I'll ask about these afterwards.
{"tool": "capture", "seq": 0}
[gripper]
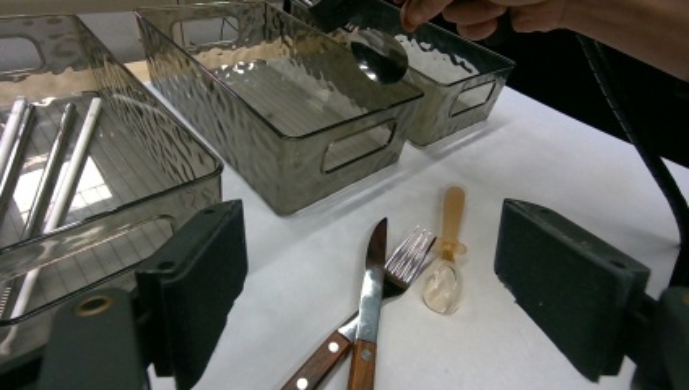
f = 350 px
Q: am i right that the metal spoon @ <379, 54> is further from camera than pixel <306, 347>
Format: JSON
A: {"estimate": true}
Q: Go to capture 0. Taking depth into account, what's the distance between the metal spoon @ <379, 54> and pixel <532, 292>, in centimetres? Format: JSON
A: {"estimate_cm": 22.9}
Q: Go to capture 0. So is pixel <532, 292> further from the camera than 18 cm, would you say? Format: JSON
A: {"estimate": false}
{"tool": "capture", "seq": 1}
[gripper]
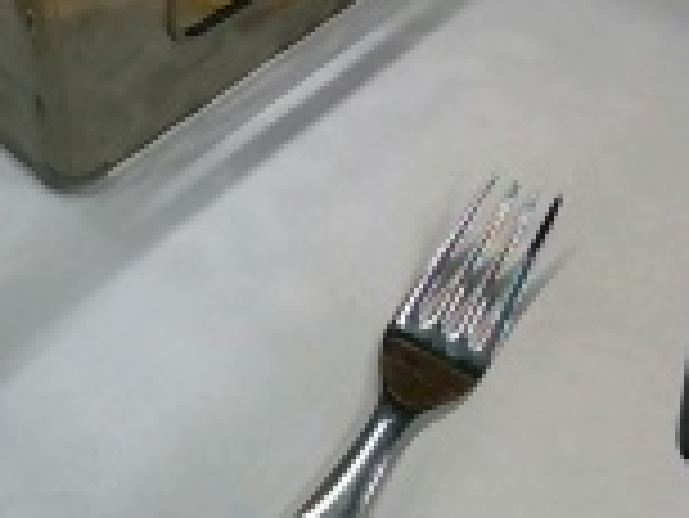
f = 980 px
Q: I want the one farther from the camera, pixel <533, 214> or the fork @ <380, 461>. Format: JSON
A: {"estimate": "pixel <533, 214>"}
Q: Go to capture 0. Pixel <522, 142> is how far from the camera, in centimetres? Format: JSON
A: {"estimate_cm": 44.1}
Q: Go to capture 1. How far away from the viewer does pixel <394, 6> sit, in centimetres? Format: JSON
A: {"estimate_cm": 30.8}
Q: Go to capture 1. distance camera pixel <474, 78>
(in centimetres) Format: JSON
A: {"estimate_cm": 29.3}
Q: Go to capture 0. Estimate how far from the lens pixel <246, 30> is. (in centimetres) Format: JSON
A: {"estimate_cm": 44.0}
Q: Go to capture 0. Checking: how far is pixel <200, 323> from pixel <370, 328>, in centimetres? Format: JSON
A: {"estimate_cm": 16.2}
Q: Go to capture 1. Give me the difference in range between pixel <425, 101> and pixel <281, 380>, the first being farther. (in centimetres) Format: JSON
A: {"estimate_cm": 6.4}
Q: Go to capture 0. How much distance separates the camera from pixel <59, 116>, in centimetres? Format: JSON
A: {"estimate_cm": 32.2}
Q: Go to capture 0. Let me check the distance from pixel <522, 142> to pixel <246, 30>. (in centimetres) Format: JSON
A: {"estimate_cm": 37.4}
